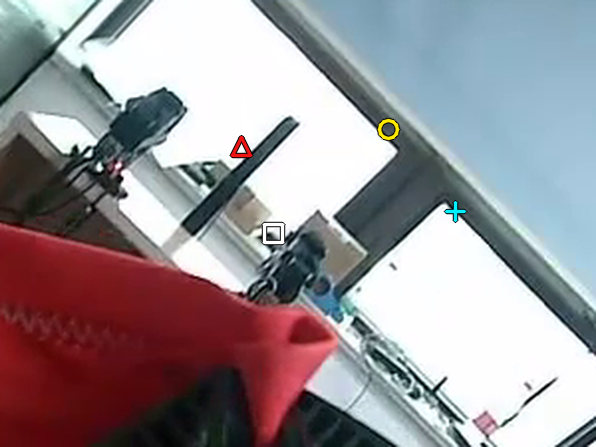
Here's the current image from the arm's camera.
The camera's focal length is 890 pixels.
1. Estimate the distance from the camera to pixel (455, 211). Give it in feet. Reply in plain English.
The depth at pixel (455, 211) is 8.5 ft.
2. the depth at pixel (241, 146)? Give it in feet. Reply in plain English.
Pixel (241, 146) lies at roughly 8.6 ft from the camera.
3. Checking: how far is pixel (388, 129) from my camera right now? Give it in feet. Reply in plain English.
Along the camera's viewing axis, pixel (388, 129) is 8.5 ft out.
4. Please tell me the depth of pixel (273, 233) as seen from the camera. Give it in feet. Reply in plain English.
The range from the camera to pixel (273, 233) is 8.7 ft.
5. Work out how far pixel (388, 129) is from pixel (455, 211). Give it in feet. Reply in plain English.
The distance of pixel (388, 129) from pixel (455, 211) is about 1.0 ft.
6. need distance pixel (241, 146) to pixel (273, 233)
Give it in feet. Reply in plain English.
The actual distance between pixel (241, 146) and pixel (273, 233) is close to 0.9 ft.
